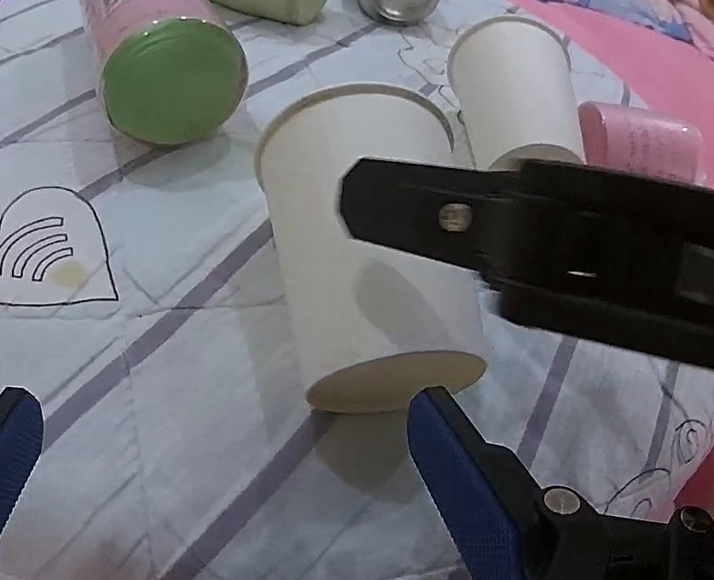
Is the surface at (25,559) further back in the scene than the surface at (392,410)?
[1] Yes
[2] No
[2]
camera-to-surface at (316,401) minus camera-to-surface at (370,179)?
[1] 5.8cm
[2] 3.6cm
[2]
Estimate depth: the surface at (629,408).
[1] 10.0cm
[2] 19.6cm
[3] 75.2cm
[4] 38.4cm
[2]
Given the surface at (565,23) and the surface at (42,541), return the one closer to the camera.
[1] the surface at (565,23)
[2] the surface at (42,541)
[2]
